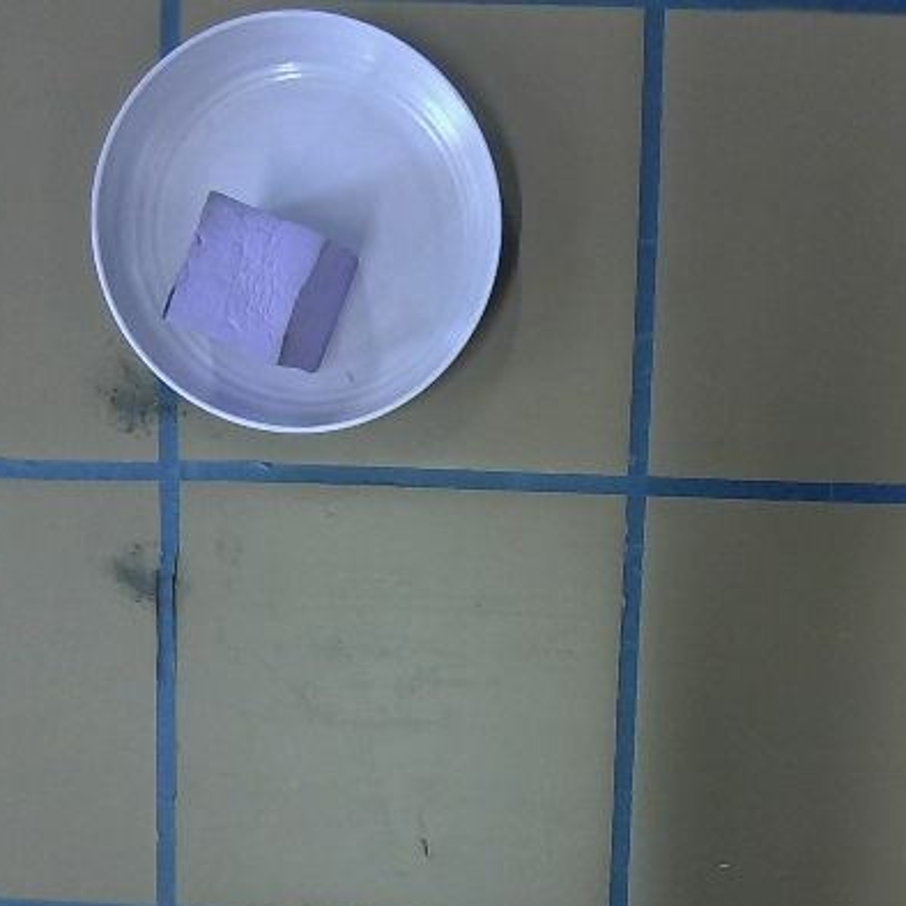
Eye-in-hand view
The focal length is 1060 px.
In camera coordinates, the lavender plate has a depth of 52.5 cm.
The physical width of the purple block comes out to 7.6 cm.
